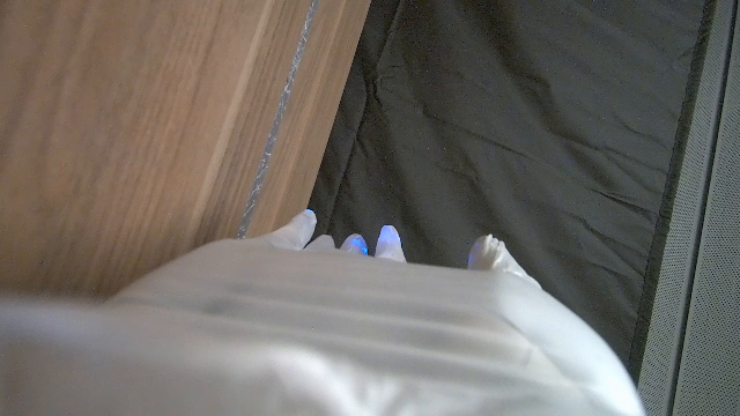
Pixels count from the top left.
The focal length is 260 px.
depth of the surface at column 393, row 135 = 56.1 centimeters
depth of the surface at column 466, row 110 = 58.3 centimeters
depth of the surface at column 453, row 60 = 58.8 centimeters
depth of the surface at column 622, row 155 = 61.8 centimeters
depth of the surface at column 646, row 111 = 63.2 centimeters
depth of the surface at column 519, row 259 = 57.1 centimeters
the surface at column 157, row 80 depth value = 12.9 centimeters
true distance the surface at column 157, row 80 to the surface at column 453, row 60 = 60.6 centimeters
